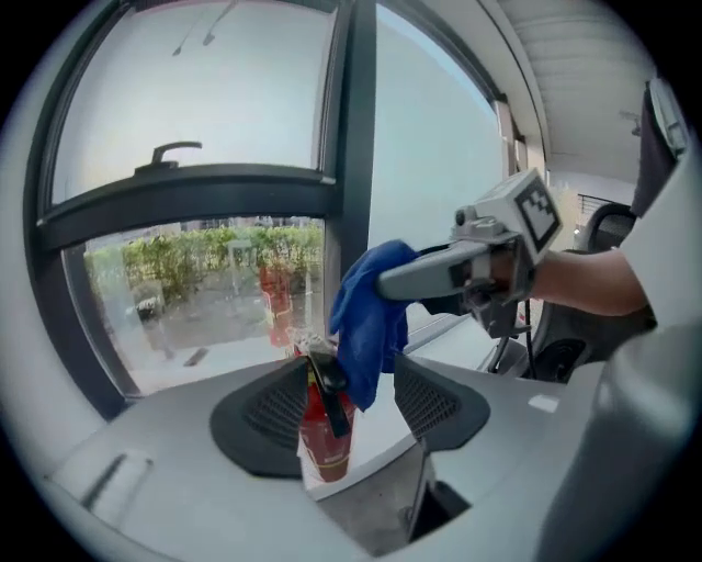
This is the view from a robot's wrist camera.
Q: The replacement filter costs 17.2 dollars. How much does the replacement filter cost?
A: The replacement filter costs 17.2 dollars.
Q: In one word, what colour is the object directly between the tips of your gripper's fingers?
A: Red
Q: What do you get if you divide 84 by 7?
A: It's 12.
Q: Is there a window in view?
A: Yes, there is.
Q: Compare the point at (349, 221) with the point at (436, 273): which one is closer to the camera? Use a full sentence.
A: The point at (349, 221) and the point at (436, 273) differ in depth, and the closer of them is the point at (436, 273).
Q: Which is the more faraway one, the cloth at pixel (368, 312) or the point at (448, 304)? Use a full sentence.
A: Between the point at (448, 304) and the cloth at pixel (368, 312), the one that lies farther from the camera is the point at (448, 304).
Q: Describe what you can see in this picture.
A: A dark-framed window looks out on green bushes, while a person's arm with a grey device and a blue cloth reaches toward a red object near the black gripper fingers.
